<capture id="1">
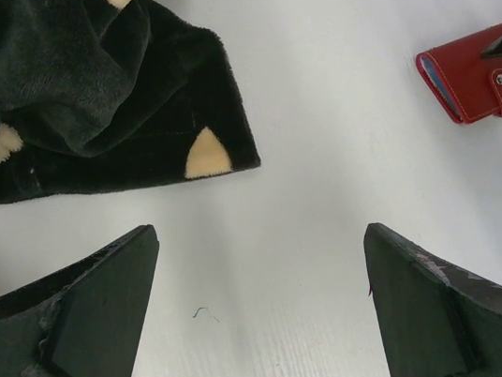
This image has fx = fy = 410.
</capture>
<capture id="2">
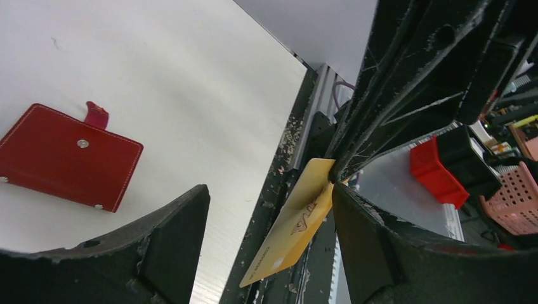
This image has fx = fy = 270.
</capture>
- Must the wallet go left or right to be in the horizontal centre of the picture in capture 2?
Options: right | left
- right
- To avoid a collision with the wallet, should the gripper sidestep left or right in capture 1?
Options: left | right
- left
